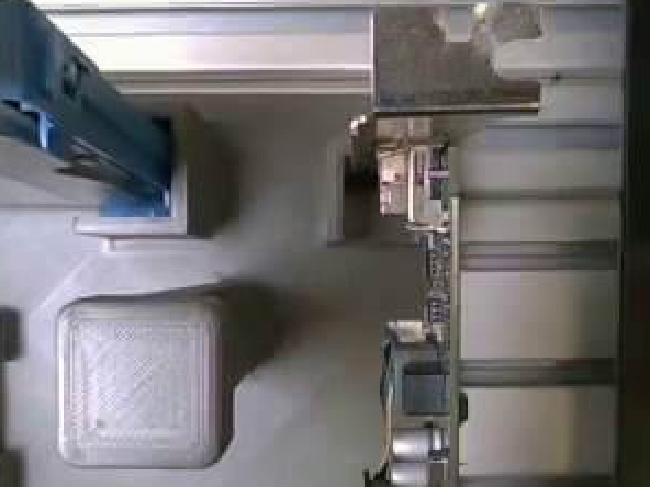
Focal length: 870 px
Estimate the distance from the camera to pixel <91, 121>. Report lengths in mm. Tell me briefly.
177mm.
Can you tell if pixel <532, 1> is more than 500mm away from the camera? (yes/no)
no
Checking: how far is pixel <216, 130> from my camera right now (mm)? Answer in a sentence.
Its depth is about 287mm.
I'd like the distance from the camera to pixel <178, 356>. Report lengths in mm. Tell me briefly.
Looks like 143mm.
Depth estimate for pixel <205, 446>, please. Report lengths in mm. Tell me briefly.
About 143mm.
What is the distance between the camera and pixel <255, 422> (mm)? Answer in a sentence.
It's about 282mm away.
